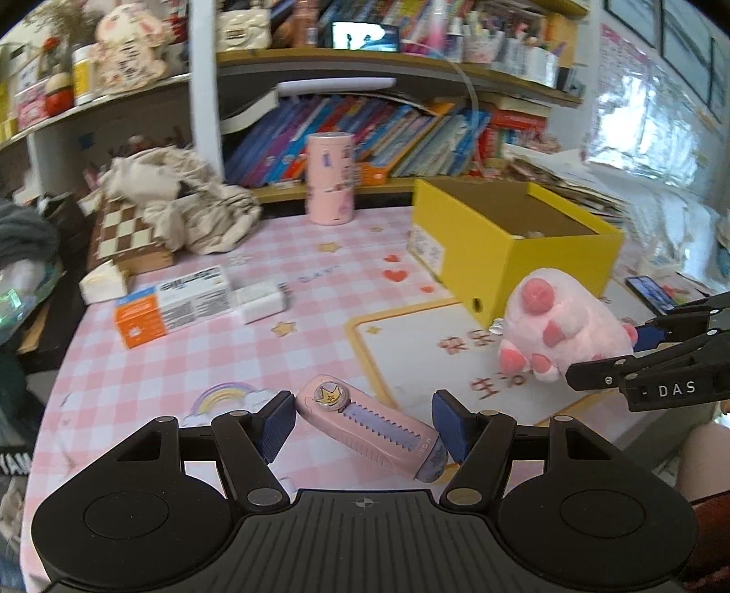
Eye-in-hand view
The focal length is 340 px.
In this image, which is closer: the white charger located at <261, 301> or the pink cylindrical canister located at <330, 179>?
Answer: The white charger.
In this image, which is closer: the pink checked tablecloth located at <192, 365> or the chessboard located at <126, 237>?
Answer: The pink checked tablecloth.
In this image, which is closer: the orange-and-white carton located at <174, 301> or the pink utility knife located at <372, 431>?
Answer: The pink utility knife.
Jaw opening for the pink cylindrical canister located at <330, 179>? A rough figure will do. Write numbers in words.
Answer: Nine centimetres.
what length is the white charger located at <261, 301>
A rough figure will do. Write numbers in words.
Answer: Six centimetres.
